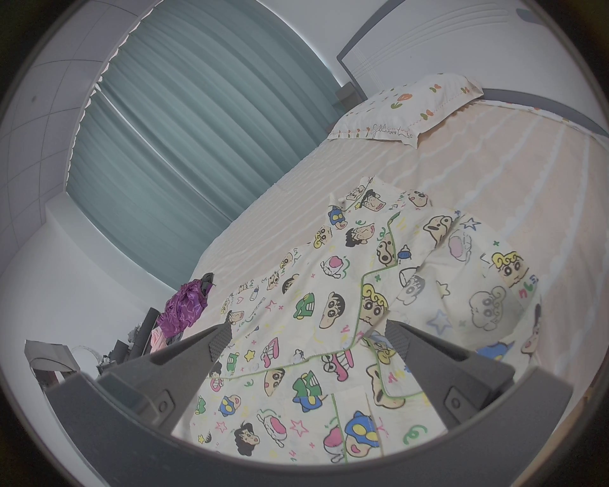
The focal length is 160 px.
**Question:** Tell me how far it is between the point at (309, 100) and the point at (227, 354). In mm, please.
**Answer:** Just about 1730mm.

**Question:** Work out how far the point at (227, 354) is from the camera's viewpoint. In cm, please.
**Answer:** Maybe 29.3cm.

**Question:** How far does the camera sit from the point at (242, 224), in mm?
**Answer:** That's 1030mm.

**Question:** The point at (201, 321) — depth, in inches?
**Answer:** Estimated at 20.2in.

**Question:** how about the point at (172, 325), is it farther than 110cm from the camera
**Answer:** No

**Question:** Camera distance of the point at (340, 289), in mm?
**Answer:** About 225mm from the camera.

